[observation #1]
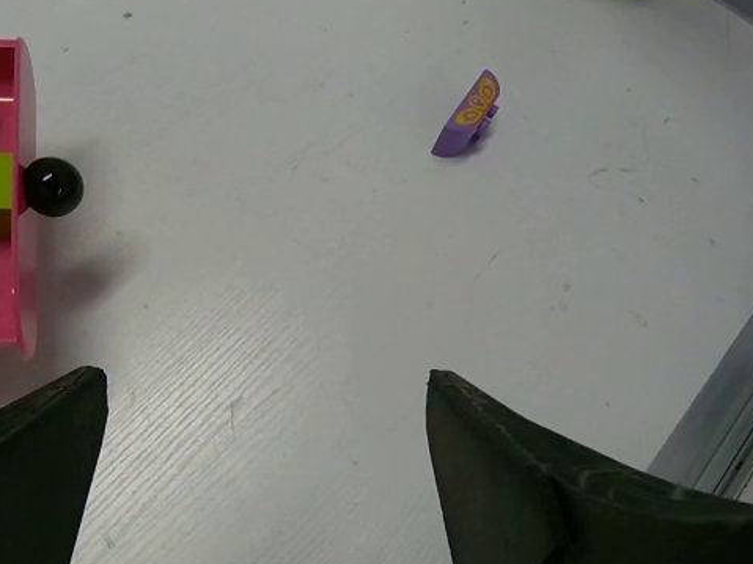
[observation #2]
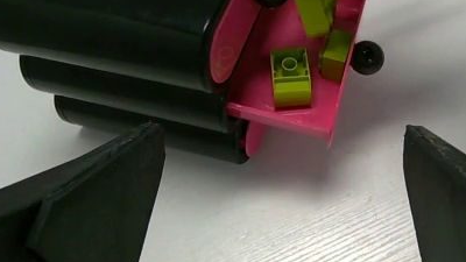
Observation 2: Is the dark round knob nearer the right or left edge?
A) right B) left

A)

